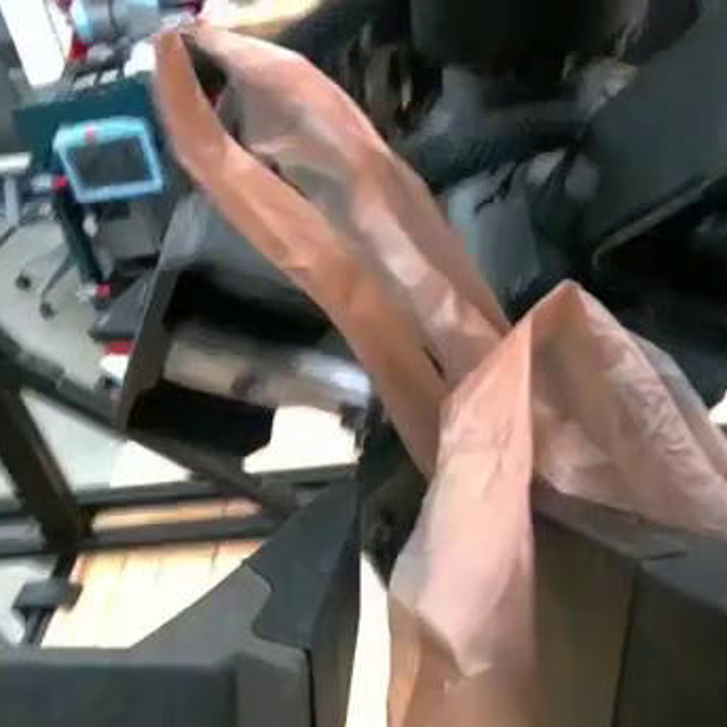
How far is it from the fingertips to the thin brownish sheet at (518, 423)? That's about 2.6 cm.
